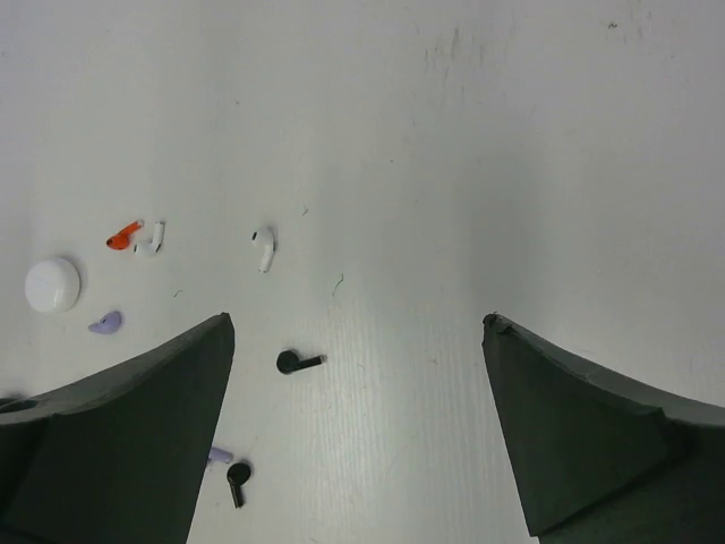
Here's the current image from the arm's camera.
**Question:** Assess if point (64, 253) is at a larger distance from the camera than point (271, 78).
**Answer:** Yes

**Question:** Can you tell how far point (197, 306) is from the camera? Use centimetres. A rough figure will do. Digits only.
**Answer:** 34

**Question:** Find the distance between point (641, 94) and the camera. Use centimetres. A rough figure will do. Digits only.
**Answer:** 26

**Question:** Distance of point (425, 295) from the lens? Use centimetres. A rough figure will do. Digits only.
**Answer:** 29

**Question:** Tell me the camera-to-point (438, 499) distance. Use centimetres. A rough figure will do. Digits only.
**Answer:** 28

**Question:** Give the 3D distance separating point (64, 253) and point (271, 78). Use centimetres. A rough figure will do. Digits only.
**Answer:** 24

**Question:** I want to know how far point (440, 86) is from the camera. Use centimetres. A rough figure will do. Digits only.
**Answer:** 30

